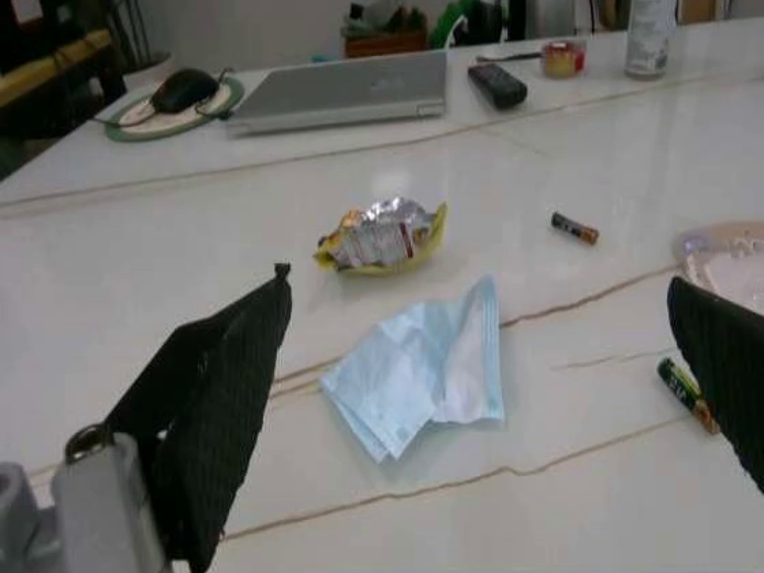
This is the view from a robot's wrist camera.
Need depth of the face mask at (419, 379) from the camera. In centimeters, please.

28.7 cm.

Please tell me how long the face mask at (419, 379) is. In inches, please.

4.6 in.

